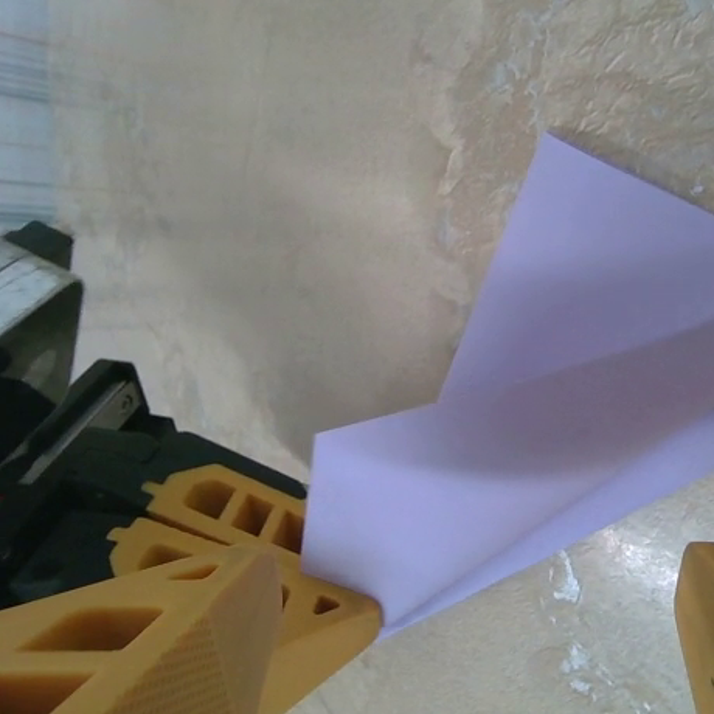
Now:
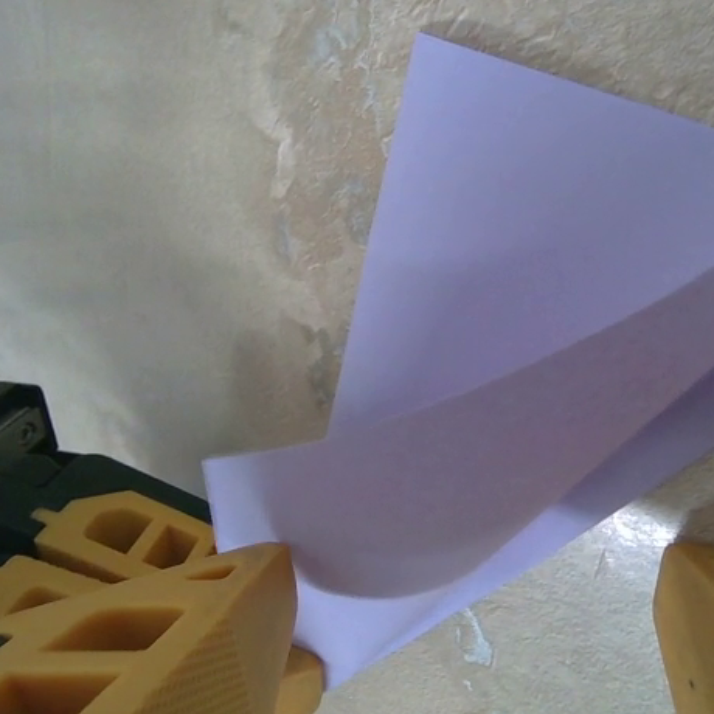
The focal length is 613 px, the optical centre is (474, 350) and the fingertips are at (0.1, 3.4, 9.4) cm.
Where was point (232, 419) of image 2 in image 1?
[372, 380]
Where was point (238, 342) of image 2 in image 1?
[389, 313]
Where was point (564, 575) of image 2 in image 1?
[653, 519]
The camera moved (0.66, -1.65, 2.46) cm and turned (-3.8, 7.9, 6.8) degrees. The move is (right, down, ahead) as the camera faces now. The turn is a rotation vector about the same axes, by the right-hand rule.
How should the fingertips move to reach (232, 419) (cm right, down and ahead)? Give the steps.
In image 1: (372, 380)
Lens distortion: small
Without the rotation = (372, 380) rotated by (3.8, -7.9, -6.8) degrees = (285, 357)
Disparity in y = 357 - 419 = -62 px
Pixels from centre = 357 - 350 = 7 px
Depth = (focal length · move down - pixels from centre · move ahead) / disparity = (613 · (-1.65) - 7 · 2.46) / (-62) = (-1011.45 - 17.22) / (-62) = -1028.67 / (-62) = 16.6 cm
Right of the camera = (x - centre x) · depth / focal length = (232 - 474) · 16.6 / 613 = -6.6 cm
Down from the camera = (y - centre y) · depth / focal length = (419 - 350) · 16.6 / 613 = 1.9 cm
From the fingertips = (right, down, depth) - fingertips = (-6.6, 1.9, 16.6) - (0.1, 3.4, 9.4) = (-6.7, -1.5, 7.2) cm
Between the fingers? no
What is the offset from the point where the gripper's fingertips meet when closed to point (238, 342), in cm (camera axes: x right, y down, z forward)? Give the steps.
In image 1: (389, 313)
Lens distortion: small
Without the rotation = (389, 313) rotated by (3.8, -7.9, -6.8) degrees = (294, 286)
Disparity in x = 294 - 238 = 56 px
Pixels from centre = 294 - 474 = -180 px
Depth = (focal length · move right - pixels from centre · move ahead) / disparity = (613 · 0.66 - (-180) · 2.46) / 56 = (404.58 - (-442.8)) / 56 = 847.38 / 56 = 15.1 cm
Right of the camera = (x - centre x) · depth / focal length = (238 - 474) · 15.1 / 613 = -5.8 cm
Down from the camera = (y - centre y) · depth / focal length = (342 - 350) · 15.1 / 613 = -0.2 cm
From the fingertips = (right, down, depth) - fingertips = (-5.8, -0.2, 15.1) - (0.1, 3.4, 9.4) = (-5.9, -3.6, 5.7) cm
Between the fingers? no
